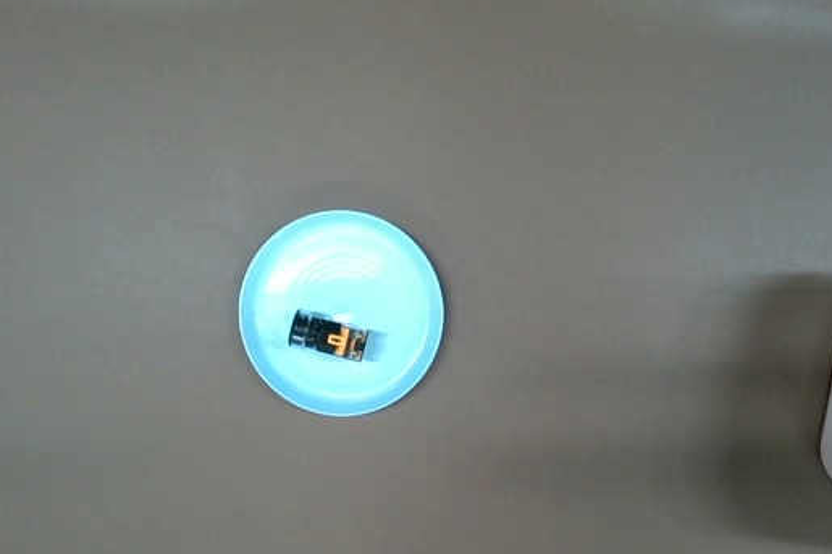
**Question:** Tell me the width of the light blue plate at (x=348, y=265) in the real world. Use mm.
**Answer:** 185 mm wide.

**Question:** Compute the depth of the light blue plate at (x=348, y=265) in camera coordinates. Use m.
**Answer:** Roughly 0.573 m.

